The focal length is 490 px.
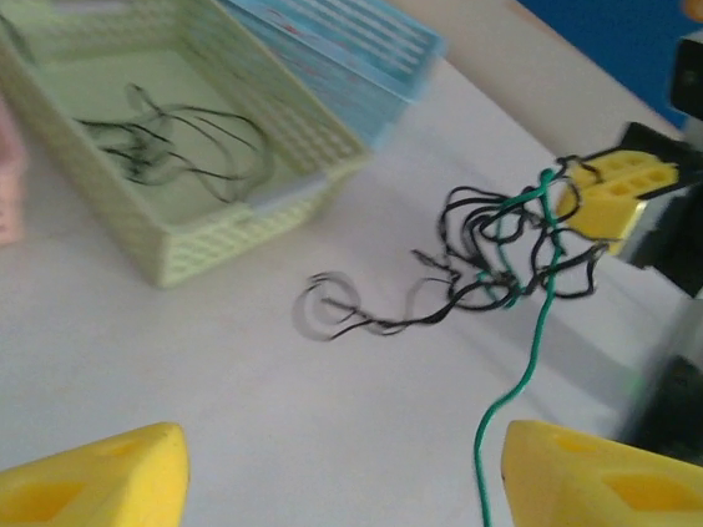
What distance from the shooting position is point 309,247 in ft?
1.47

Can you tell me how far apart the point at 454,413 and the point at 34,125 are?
415mm

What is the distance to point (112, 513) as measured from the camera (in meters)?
0.07

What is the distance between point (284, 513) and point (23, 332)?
0.20 meters

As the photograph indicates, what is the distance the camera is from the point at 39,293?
325 millimetres

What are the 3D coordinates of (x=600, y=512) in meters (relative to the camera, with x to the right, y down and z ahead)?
(0.032, 0.032, 0.062)

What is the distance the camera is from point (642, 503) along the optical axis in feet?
0.24

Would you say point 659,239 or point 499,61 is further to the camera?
point 499,61

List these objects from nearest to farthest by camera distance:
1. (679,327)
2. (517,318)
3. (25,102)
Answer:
(25,102)
(517,318)
(679,327)

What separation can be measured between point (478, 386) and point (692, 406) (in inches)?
8.21

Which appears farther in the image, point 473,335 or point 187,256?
point 473,335

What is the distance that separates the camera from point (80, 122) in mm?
423

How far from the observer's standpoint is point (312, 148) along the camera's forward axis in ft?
1.54

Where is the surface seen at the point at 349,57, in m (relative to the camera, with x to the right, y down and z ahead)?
(-0.003, -0.288, 0.686)

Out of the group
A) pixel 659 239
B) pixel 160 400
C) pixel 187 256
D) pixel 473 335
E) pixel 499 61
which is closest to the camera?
pixel 659 239

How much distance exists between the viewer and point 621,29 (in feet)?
2.21

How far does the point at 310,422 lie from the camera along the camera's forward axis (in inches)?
13.78

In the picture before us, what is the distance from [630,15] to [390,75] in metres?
0.33

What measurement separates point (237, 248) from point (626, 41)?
24.39 inches

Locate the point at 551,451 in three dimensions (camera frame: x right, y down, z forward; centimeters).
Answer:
(3.2, 3.0, 7.8)

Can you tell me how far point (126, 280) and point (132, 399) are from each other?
91mm

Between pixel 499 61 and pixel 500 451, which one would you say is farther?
pixel 499 61

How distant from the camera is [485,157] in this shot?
0.68m
